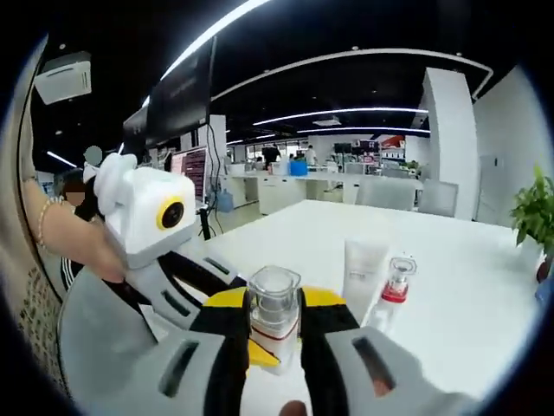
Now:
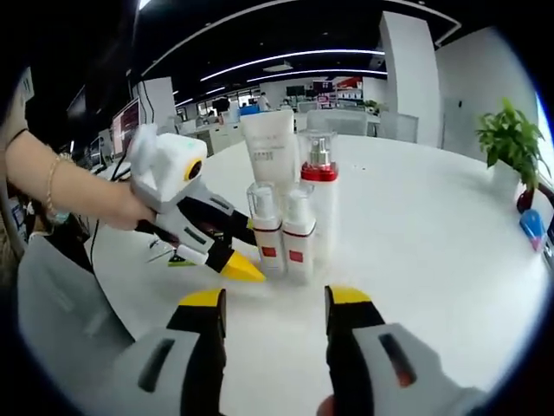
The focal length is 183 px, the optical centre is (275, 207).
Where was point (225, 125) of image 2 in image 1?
[274, 176]
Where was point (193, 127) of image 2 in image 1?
[242, 172]
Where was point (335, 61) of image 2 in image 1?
[381, 119]
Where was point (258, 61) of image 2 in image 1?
[309, 114]
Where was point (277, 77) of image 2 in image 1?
[325, 131]
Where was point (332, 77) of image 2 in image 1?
[377, 135]
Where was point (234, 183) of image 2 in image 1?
[296, 258]
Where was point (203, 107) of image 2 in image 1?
[252, 151]
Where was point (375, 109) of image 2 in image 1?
[417, 171]
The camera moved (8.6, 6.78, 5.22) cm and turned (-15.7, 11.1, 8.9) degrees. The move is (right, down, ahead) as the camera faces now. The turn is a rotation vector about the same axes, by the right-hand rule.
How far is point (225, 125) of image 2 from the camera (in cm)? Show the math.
In image 1: (274, 176)
Lens distortion: too large to triangulate
Depth: about 269.1 cm
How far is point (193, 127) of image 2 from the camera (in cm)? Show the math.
In image 1: (242, 172)
Lens distortion: too large to triangulate
Depth: about 329.8 cm
